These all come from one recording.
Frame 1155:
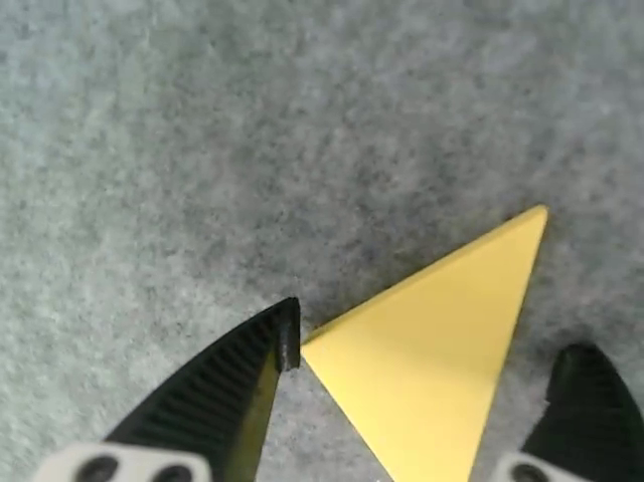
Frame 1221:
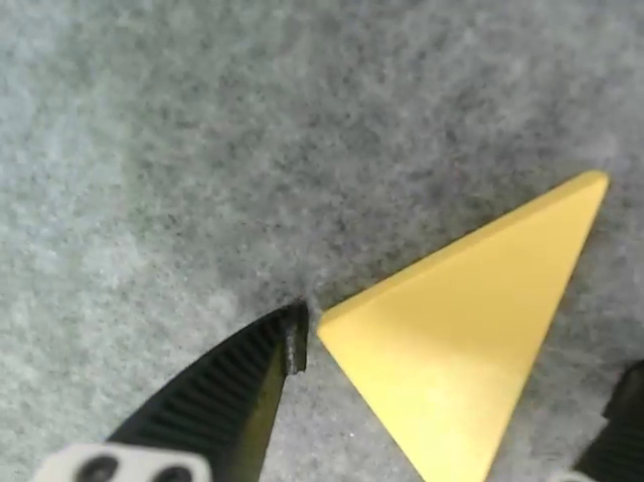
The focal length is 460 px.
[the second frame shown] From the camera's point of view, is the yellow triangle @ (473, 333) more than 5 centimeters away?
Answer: yes
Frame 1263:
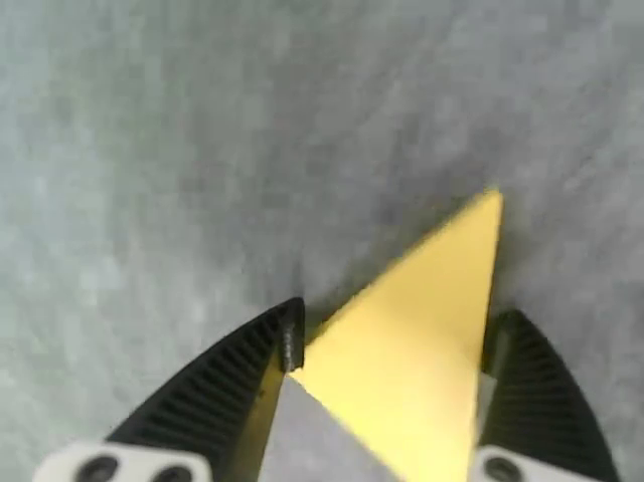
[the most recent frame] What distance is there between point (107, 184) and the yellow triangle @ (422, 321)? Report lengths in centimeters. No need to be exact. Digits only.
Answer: 8
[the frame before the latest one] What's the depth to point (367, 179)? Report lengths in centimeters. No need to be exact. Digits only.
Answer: 10
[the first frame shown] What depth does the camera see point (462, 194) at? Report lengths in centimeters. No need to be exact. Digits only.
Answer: 11
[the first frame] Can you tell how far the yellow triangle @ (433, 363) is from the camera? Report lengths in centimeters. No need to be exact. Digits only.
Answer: 12
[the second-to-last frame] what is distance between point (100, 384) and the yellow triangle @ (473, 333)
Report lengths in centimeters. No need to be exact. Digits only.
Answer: 11
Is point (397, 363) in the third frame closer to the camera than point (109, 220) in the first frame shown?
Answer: yes
